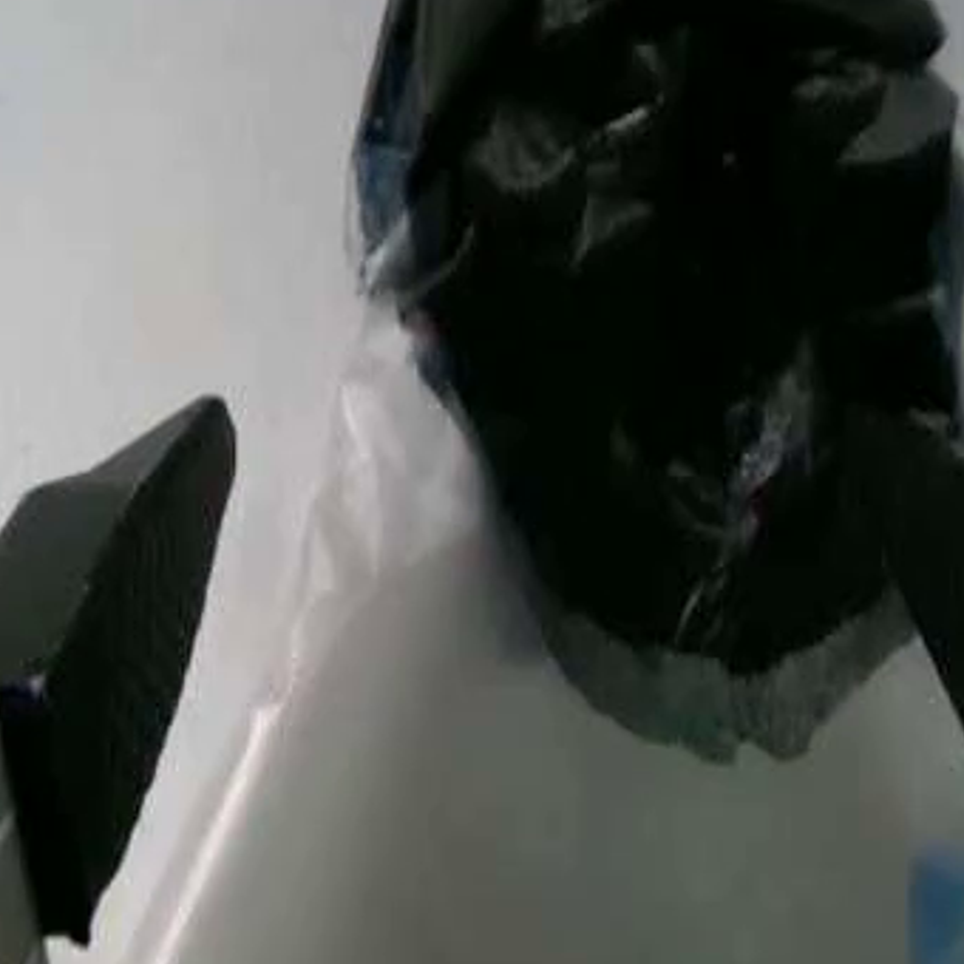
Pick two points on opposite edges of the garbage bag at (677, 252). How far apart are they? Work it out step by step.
True size: about 7.4 cm
Edge pixels: (367, 252), (934, 252)
Size in the image = 934 - 367 = 567 px
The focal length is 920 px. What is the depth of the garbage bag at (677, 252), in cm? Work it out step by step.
Depth = focal length * true size / size in the image = 920 * 7.4 / 567 = 12.0 cm
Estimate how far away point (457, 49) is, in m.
0.118
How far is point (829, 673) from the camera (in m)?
0.130
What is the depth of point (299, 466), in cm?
16.3
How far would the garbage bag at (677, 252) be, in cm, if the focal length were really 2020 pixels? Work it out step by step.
Depth = focal length * true size / size in the image = 2020 * 7.4 / 567 = 26.4 cm
